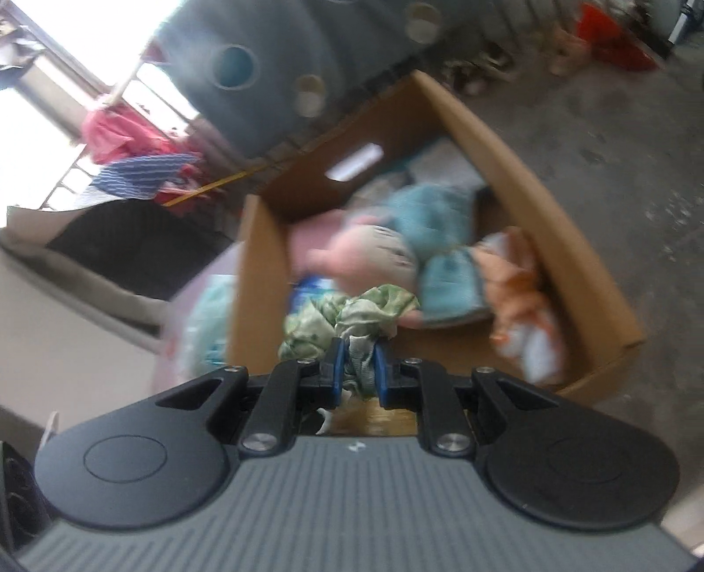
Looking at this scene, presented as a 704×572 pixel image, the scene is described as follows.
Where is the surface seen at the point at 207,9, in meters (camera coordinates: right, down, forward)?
(-0.585, -1.024, 0.872)

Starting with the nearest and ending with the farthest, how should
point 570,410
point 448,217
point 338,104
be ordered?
1. point 570,410
2. point 448,217
3. point 338,104

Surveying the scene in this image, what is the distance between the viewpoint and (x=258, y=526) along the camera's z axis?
3.7cm

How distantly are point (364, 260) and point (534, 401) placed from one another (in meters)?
0.223

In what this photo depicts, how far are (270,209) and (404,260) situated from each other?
25.8cm

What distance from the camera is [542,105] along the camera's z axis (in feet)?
2.987

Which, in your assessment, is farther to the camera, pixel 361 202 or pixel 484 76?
pixel 484 76

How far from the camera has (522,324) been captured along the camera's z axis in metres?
0.218

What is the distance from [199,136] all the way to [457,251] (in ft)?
5.350

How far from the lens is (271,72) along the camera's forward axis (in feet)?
3.769

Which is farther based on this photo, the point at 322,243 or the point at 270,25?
the point at 270,25

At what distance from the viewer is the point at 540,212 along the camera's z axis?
0.179 meters

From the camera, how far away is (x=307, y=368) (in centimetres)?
9.3

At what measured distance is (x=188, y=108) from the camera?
4.282 feet

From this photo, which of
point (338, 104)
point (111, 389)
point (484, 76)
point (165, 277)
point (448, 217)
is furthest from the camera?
point (338, 104)

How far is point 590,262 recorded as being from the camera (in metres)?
0.140

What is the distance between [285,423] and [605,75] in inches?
55.49

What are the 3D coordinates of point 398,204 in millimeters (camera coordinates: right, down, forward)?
(42, -71, 336)

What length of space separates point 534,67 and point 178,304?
150.4 cm

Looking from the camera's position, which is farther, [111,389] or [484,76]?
[484,76]

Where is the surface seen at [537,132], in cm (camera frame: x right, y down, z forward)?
(57.5, -45.1, 88.2)

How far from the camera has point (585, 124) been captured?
0.778m
